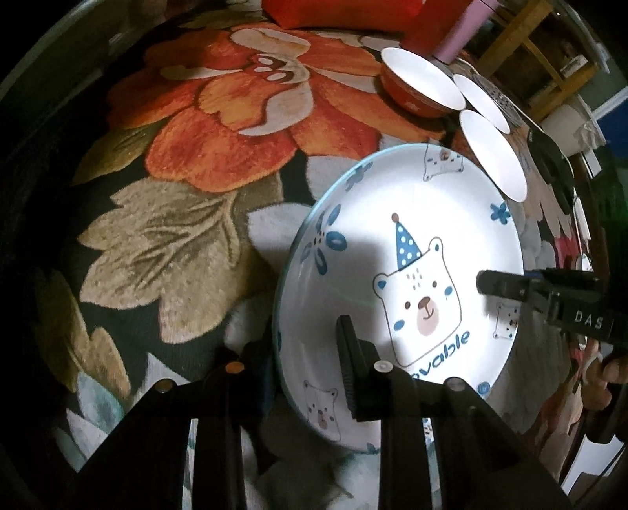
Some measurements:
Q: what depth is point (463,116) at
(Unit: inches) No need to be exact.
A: roughly 7 in
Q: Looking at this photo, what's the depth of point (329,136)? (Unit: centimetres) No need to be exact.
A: roughly 19 cm
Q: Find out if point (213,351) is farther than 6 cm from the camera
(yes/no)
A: yes
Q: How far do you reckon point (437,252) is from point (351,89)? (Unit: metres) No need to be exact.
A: roughly 0.20 m
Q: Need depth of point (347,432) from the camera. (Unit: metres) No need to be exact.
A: roughly 0.10 m
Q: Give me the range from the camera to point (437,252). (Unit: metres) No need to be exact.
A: roughly 0.15 m
